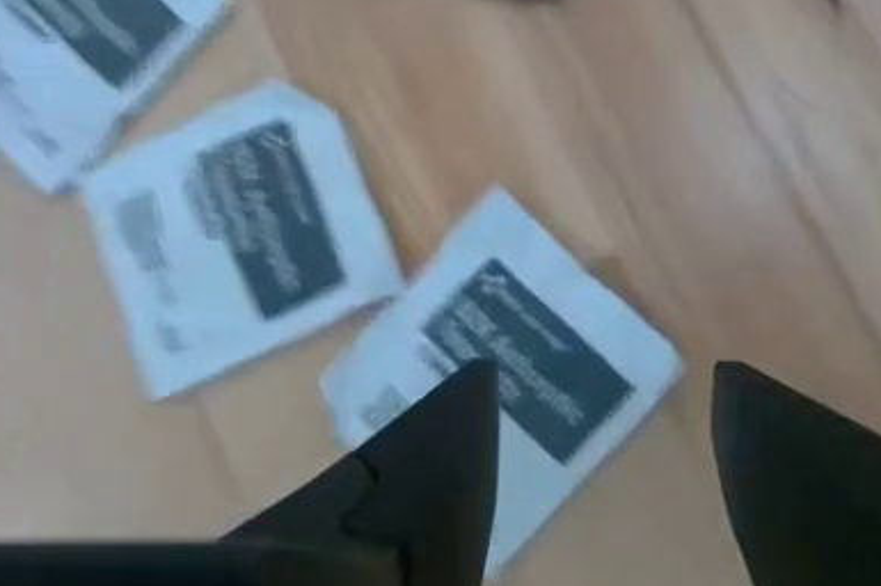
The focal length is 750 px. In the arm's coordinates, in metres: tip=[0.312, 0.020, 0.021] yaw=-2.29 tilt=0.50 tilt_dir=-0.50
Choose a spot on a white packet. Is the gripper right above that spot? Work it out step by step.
White packet: at (516, 351)
Going straight down, the gripper lands at: (616, 380)
Offset right in the image ≈ -0.019 m
Offset up in the image ≈ 0.006 m
Image right, in the arm's axes = (cos(yaw), sin(yaw)) = (cos(-2.29), sin(-2.29)) = (-0.659, -0.752)
Image up, in the arm's axes = (-sin(yaw), cos(yaw)) = (0.752, -0.659)
Move = offset right × image right + offset up × image up = -0.019 × (-0.659, -0.752) + 0.006 × (0.752, -0.659) = (0.017, 0.010) m
Target = tip + move = (0.312, 0.020) + (0.017, 0.010) = (0.329, 0.030) m
Length of the move = √(0.017² + 0.010²) = 0.01972 m
Lined up (within 0.02 m)? 0.01972 < 0.02, so yes
